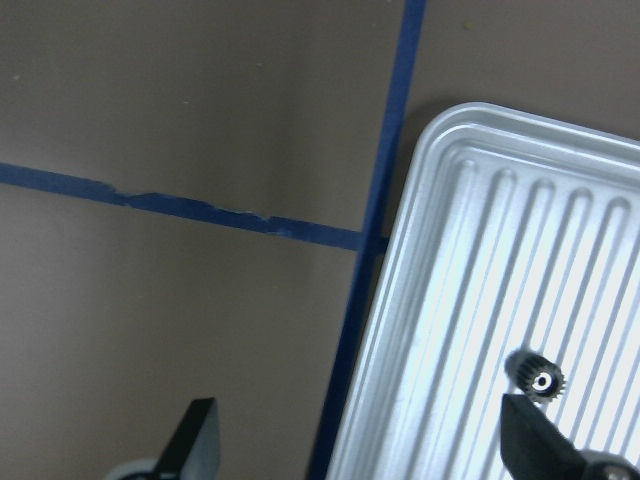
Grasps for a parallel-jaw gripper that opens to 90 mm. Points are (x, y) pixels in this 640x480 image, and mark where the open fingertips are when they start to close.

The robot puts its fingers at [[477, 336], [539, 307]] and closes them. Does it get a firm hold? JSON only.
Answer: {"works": false, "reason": "misses"}

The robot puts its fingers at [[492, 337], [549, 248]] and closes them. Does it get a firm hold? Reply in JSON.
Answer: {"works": false, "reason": "misses"}

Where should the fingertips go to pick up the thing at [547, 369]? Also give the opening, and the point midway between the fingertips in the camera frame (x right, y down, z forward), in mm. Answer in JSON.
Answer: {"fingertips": [[509, 404], [565, 345]], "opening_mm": 42, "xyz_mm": [111, 70, 240]}

